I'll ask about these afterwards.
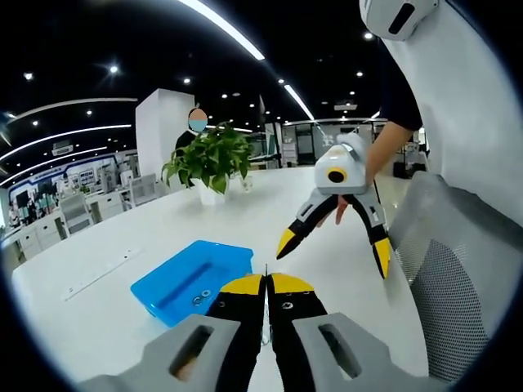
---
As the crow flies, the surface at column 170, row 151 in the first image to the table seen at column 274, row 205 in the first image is 307.5 centimeters.
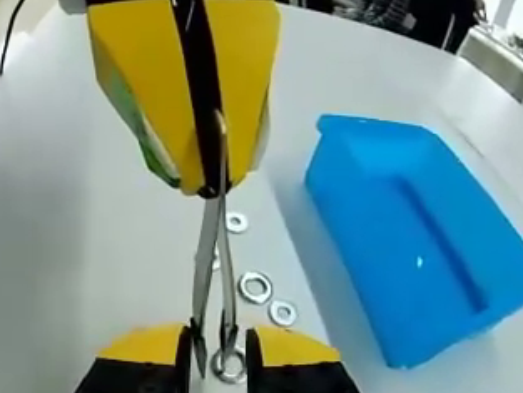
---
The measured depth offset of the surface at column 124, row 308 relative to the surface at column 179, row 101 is 8.3 centimeters.
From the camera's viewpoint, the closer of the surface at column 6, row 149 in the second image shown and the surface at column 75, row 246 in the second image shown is the surface at column 75, row 246 in the second image shown.
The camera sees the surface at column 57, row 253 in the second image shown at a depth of 16.2 centimeters.
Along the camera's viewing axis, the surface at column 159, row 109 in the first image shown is 253.8 centimeters out.
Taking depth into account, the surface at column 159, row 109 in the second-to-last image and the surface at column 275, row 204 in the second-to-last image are 328.7 centimeters apart.
